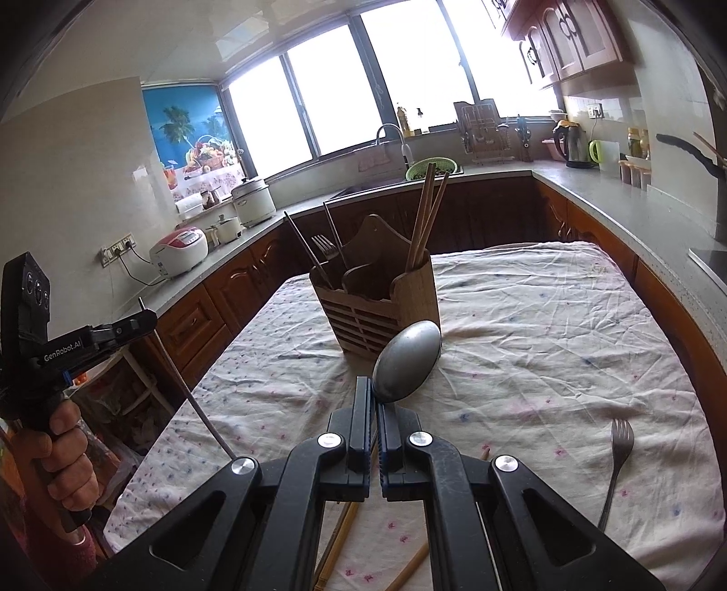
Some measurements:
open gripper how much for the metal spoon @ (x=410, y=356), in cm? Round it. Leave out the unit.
2
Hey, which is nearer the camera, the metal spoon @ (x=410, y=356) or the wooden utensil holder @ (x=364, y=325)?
metal spoon
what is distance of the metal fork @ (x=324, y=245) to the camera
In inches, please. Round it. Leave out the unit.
15
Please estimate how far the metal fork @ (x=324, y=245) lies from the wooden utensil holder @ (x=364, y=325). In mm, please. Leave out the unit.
131
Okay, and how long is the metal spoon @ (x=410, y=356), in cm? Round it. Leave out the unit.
4
